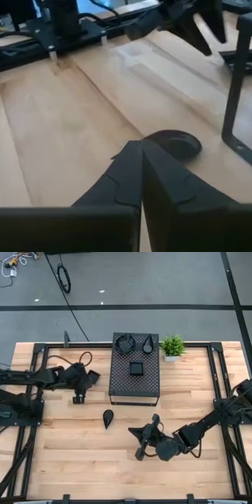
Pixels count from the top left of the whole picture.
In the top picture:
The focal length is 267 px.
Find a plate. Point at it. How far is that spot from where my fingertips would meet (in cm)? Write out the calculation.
Where the fingertips would meet: pixel (141, 150), depth ≈ 10.9 cm
Plate: pixel (175, 145), depth ≈ 28.2 cm
Forward = object depth − fingertip depth = 28.2 − 10.9 = 17.3 cm
Right of the fingertips ≈ 5.3 cm
Down from the fingertips ≈ 2.3 cm
Distance = √(forward² + right² + down²) = √(17.3² + 5.3² + 2.3²) = 18.2 cm
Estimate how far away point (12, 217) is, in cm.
3.4
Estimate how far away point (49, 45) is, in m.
0.497
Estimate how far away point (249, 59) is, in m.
0.414
